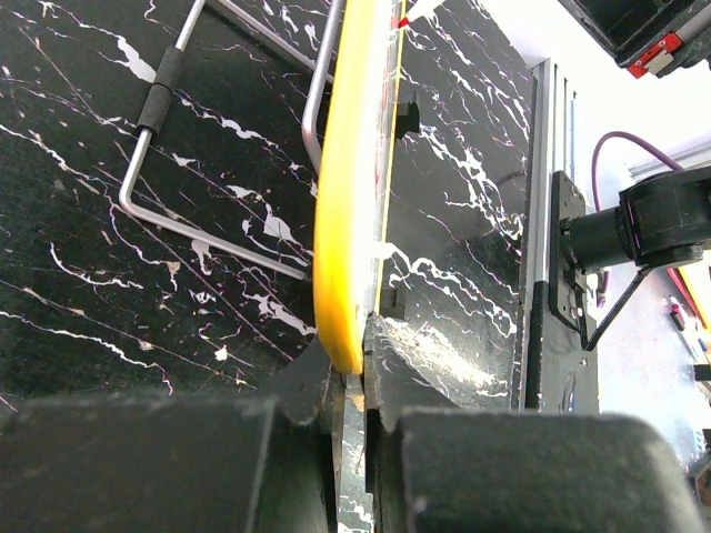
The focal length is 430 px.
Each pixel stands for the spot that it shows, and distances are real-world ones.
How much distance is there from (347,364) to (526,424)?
0.067 metres

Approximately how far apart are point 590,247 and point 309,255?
0.351m

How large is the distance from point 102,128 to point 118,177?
0.080 ft

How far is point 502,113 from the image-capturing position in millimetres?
488

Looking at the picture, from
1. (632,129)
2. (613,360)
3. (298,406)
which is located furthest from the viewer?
(632,129)

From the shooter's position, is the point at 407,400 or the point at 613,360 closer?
the point at 407,400

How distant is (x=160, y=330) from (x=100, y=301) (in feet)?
0.093

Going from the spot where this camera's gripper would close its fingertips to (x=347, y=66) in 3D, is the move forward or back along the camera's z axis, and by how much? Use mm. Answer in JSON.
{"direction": "back", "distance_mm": 62}

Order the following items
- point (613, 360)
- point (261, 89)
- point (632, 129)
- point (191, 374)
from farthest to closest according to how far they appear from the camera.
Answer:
point (632, 129)
point (613, 360)
point (261, 89)
point (191, 374)

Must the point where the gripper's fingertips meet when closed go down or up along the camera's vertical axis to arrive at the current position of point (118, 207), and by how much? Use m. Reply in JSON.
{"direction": "up", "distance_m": 0.049}

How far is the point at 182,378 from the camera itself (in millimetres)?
202

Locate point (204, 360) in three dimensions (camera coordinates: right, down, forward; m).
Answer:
(-0.074, 0.044, 0.211)

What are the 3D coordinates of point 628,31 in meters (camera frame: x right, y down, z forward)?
(0.121, -0.106, 0.191)

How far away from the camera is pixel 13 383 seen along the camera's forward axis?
0.532 ft

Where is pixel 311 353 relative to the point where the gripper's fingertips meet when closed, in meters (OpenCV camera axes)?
(-0.010, 0.002, -0.036)

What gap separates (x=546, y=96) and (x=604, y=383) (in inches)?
15.35

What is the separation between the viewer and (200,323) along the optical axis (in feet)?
0.700

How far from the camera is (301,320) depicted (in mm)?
252

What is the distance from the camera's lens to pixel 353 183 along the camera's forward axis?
0.267 feet

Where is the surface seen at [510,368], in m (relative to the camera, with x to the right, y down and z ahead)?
(0.137, 0.087, 0.384)

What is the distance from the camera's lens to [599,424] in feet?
0.111

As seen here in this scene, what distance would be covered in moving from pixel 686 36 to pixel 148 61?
0.826 feet

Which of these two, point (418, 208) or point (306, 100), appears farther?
point (418, 208)

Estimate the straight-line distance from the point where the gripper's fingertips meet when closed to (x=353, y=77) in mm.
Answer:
85

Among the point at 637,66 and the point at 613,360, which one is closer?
the point at 637,66

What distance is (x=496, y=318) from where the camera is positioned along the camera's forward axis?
15.18 inches

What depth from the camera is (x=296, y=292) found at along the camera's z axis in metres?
0.254
